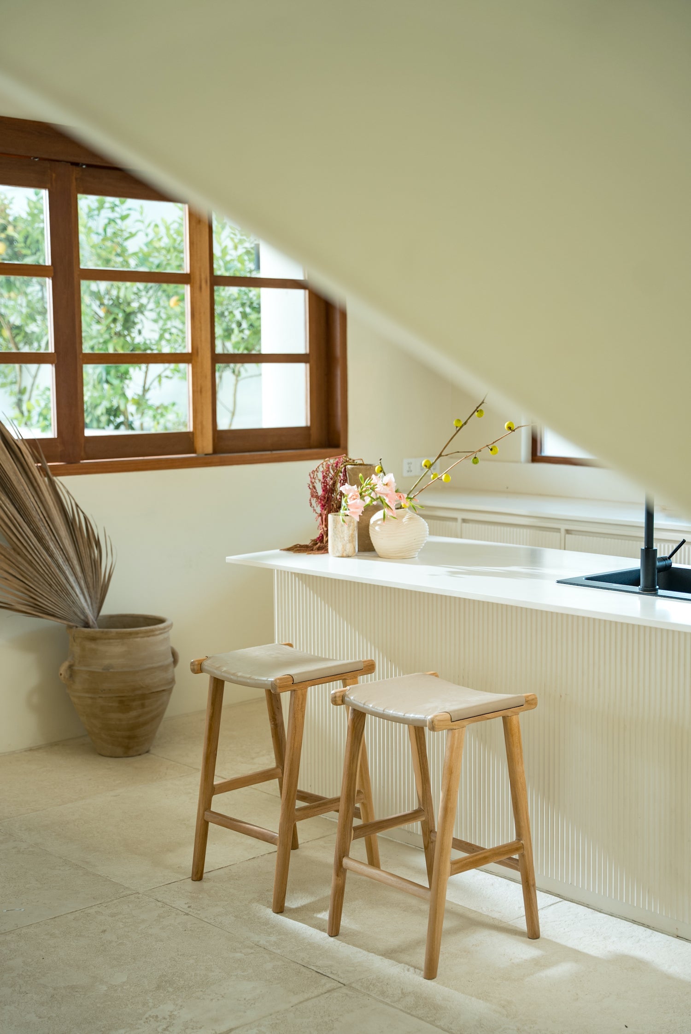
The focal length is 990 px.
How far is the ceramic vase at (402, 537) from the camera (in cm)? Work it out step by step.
Opposite edges: (369, 534), (428, 534)
Physical size ≈ 20.0 cm
Size in the image = 428 − 369 = 59 px
Depth = focal length × physical size / size in the image = 990 × 20.0 / 59 = 335.6 cm
